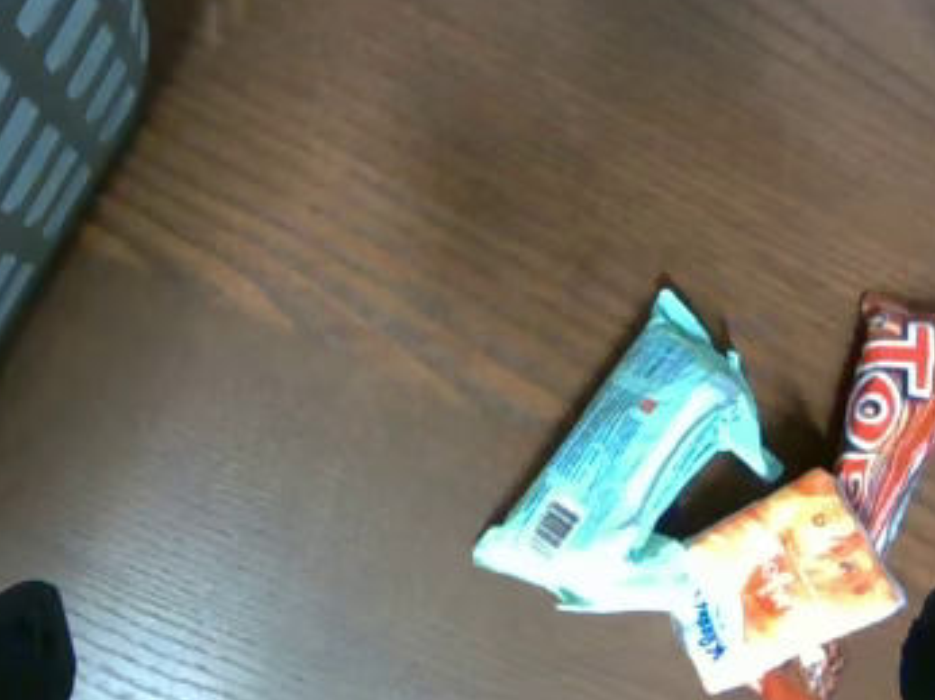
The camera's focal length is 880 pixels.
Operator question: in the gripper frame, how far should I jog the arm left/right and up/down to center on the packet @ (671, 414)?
6.8 cm to the right, then 9.5 cm down

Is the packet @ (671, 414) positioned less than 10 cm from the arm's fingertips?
no

